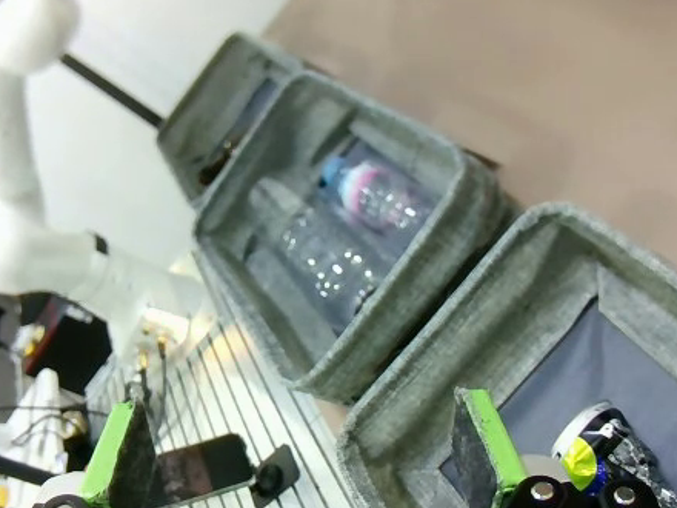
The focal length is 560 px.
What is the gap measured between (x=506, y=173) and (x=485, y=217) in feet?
0.311

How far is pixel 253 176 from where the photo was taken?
610mm

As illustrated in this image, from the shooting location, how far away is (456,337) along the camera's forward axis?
355 millimetres

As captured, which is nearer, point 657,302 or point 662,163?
point 657,302

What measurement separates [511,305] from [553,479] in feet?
0.885

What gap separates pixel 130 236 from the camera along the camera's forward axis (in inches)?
61.71

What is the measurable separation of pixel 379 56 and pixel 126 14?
835 millimetres

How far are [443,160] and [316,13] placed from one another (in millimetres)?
557

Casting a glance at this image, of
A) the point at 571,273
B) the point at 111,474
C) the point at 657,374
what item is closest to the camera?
the point at 111,474

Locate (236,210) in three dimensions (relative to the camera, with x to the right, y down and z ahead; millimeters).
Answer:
(-114, -49, 617)

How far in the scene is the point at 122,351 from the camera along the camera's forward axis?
0.944 meters

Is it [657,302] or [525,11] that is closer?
[657,302]

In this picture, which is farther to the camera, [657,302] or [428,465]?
[428,465]

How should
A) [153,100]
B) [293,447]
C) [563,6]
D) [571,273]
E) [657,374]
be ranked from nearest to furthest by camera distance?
[657,374] → [571,273] → [563,6] → [293,447] → [153,100]

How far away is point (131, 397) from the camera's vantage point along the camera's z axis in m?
0.917

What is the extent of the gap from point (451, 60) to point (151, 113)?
96.5 cm

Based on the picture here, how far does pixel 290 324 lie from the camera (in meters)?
0.536

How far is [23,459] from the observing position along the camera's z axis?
0.900 metres

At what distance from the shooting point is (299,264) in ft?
1.897

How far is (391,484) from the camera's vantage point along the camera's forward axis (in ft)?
1.247

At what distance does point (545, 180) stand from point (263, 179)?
12.18 inches

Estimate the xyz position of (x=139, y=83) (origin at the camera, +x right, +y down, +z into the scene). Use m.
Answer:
(-0.496, -0.431, 1.305)

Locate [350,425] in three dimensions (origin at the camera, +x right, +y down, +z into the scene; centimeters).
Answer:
(0.9, 11.3, 35.8)
